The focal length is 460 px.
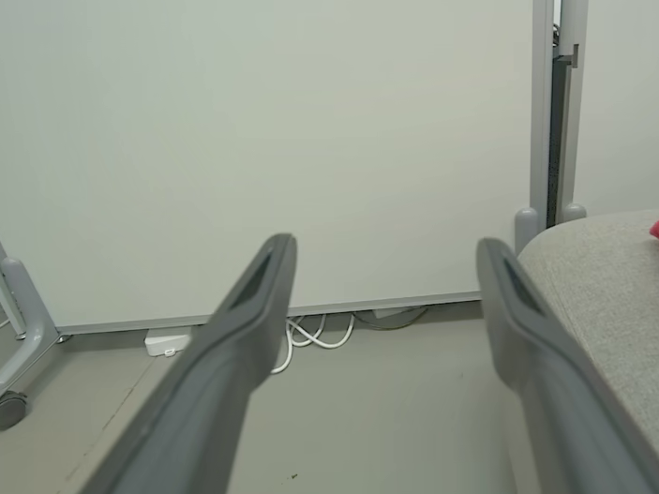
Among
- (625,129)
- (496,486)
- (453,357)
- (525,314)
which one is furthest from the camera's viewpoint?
(453,357)

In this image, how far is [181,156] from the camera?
78.9 centimetres

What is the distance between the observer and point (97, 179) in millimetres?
831

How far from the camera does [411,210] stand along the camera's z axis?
783mm

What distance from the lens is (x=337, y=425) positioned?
742 mm

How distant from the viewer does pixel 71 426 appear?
859 millimetres

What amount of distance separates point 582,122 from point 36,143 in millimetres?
897

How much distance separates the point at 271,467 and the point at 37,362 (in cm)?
64.1

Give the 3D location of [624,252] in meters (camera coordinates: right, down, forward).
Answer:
(0.271, 0.006, 0.391)

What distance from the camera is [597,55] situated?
2.033ft

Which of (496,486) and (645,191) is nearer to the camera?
(496,486)

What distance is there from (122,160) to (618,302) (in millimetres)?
765

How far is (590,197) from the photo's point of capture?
2.396ft

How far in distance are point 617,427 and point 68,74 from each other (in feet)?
2.854

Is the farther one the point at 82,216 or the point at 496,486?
the point at 82,216

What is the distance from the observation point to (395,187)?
767mm

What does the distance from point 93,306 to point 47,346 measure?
0.121 m

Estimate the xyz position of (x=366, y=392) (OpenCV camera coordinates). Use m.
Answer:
(0.064, 0.248, 0.790)

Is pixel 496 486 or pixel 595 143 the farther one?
pixel 595 143

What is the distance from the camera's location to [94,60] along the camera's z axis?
73.1cm

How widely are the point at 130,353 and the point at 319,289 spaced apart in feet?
1.417

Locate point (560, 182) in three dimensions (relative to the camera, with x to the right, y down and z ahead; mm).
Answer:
(388, -109, 729)

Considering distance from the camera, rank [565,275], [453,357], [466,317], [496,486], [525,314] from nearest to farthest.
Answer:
[525,314], [565,275], [496,486], [453,357], [466,317]
